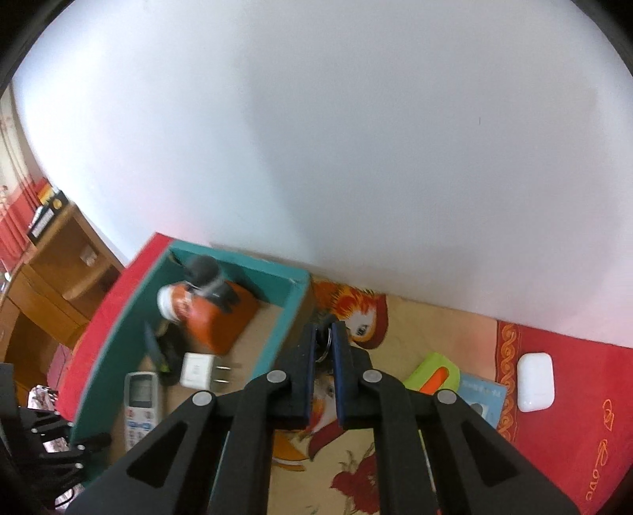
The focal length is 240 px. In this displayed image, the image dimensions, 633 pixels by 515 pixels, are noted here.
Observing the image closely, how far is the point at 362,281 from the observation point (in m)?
0.179

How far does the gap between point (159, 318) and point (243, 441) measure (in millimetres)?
189

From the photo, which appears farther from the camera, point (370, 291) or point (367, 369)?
point (370, 291)

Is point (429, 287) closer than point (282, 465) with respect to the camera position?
No

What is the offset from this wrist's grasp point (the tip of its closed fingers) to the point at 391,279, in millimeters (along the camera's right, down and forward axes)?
(48, -24, 37)

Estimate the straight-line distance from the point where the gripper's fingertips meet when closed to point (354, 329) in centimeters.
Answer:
4.0

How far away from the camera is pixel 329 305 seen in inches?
6.89

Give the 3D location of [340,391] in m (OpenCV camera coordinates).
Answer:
(0.006, 0.043, 0.071)

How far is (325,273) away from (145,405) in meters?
0.186

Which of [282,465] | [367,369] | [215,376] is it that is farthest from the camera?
[215,376]

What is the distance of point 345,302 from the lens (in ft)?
0.574

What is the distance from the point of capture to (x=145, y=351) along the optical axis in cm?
16.6

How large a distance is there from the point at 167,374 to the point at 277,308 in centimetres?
11.1

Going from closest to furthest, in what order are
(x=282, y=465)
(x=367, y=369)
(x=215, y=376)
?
(x=367, y=369) < (x=282, y=465) < (x=215, y=376)

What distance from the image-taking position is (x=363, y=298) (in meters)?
0.175

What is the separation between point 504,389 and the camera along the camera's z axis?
0.111m

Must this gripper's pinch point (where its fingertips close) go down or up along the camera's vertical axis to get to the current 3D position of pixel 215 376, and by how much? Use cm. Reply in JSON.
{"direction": "down", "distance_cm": 4.4}

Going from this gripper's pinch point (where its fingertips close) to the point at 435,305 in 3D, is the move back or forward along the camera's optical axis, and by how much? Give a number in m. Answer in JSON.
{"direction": "forward", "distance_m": 0.033}

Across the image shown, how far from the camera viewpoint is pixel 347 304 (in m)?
0.174

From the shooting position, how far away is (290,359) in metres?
0.087

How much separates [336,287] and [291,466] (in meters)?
0.132

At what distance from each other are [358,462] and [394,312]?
0.344 ft

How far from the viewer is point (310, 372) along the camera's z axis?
80 mm

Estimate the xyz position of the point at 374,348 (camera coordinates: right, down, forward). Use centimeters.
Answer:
(3.5, 5.8, 15.1)

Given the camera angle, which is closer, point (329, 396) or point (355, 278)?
point (329, 396)

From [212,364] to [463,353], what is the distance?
0.567 ft

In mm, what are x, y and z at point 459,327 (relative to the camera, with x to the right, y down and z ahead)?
(99, 48, 149)
